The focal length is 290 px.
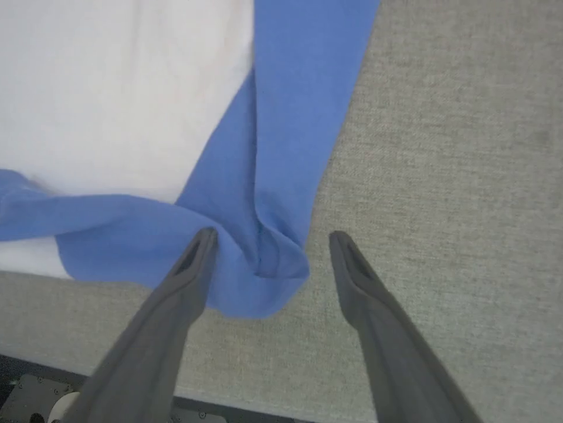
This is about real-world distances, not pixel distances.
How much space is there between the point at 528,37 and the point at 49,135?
20.7cm

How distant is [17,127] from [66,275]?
2.82 inches

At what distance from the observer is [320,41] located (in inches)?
4.39

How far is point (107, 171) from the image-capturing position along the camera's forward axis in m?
0.12

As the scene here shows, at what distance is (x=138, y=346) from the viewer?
2.39 inches

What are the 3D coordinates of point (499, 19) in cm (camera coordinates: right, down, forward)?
(8.8, -7.8, 11.8)

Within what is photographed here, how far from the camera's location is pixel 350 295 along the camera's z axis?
85 millimetres

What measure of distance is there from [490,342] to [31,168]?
211 millimetres

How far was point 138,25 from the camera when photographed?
11.5 cm

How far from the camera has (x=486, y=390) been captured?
0.12 m

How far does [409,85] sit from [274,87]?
5.6 cm

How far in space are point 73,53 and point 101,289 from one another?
0.11 meters

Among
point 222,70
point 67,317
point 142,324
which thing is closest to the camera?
point 142,324

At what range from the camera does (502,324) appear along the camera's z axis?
0.12 metres

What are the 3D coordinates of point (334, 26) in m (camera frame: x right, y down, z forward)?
(0.021, -0.071, 0.112)

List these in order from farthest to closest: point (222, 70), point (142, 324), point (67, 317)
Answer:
point (67, 317) → point (222, 70) → point (142, 324)

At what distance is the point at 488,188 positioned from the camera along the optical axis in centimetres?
11.8

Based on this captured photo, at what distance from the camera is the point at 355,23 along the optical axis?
0.11 metres

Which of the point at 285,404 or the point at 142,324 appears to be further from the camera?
the point at 285,404

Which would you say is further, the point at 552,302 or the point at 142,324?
the point at 552,302

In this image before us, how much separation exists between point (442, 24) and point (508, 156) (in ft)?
0.19

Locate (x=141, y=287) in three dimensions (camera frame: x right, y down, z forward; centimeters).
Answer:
(-6.5, 3.5, 13.0)
